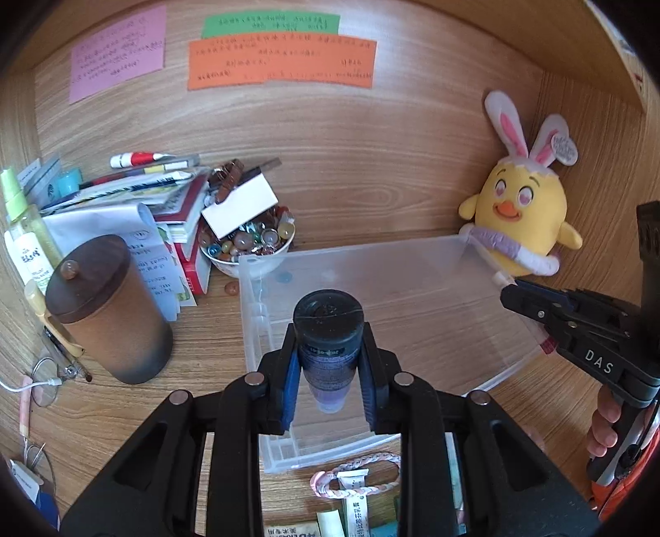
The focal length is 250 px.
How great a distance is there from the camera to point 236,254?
0.794ft

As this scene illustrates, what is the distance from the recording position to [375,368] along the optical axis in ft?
0.264

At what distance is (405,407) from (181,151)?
1.044 ft

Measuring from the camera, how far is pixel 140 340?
15.6 cm

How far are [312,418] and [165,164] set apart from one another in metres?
0.272

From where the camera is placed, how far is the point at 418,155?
316 mm

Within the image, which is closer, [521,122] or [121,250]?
[121,250]

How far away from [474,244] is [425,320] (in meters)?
0.107

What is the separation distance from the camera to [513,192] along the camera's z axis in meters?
0.269

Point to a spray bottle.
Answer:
[21, 231]

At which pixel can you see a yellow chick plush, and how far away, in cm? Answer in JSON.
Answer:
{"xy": [520, 223], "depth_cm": 26.5}

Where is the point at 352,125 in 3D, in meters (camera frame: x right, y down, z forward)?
(0.027, -0.171, 0.272)

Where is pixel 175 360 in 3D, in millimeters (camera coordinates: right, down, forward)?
(-150, 90, 201)

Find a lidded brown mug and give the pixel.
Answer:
(107, 310)

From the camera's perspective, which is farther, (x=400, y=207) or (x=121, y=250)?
(x=400, y=207)

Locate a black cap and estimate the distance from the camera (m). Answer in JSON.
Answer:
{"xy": [329, 335], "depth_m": 0.087}

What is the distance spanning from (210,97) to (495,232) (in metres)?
0.383

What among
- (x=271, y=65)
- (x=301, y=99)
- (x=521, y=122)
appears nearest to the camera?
(x=271, y=65)

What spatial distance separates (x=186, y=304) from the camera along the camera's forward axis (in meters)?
0.248

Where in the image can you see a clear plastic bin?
[413,306]

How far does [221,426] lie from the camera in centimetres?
5.3

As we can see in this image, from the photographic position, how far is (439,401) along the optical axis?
0.061 metres
